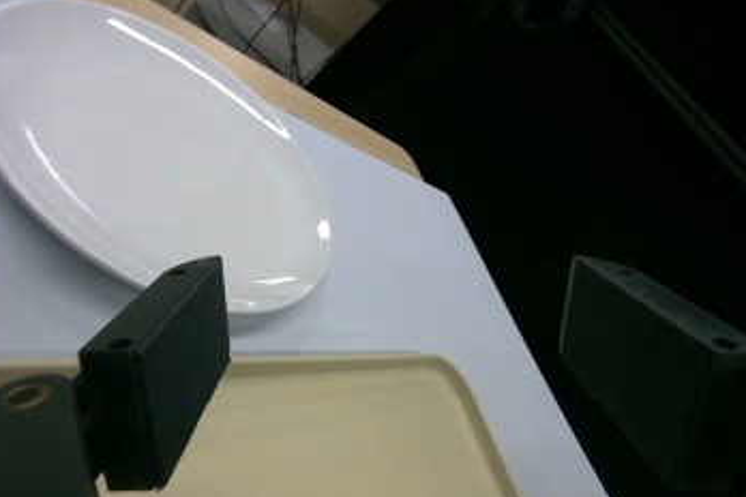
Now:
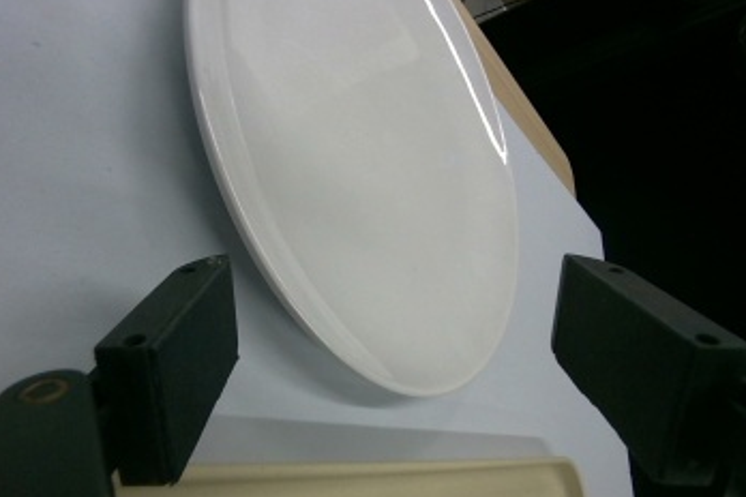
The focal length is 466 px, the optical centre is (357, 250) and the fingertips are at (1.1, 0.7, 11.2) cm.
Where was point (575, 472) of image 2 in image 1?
[450, 365]
